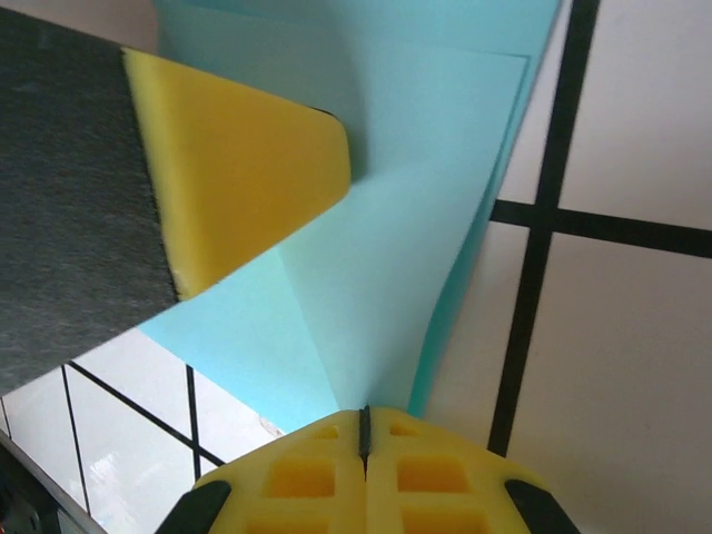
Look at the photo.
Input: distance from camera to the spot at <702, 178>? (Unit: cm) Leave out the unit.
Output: 6.1
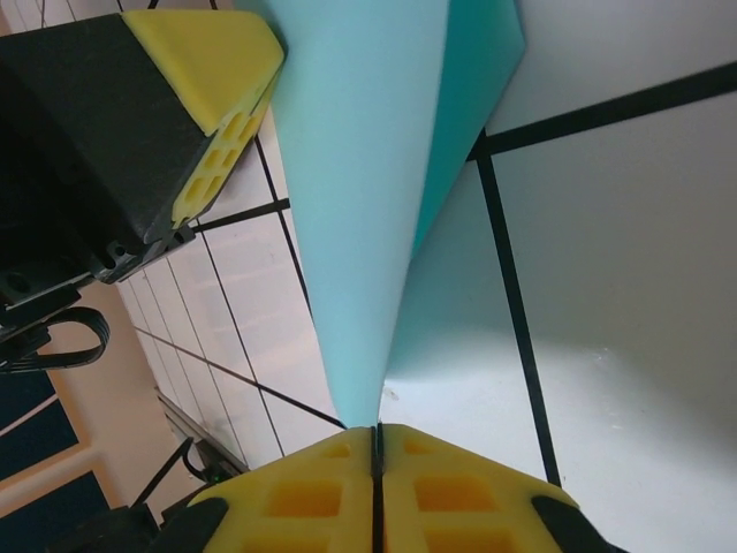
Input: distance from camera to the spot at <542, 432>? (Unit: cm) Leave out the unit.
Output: 11.3
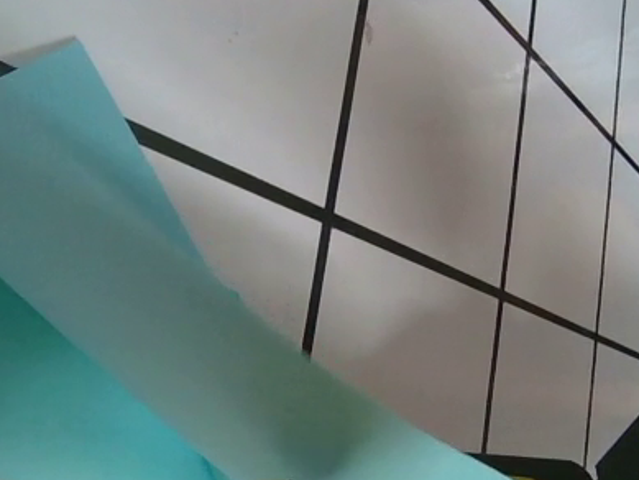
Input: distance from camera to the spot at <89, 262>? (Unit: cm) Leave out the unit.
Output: 11.9
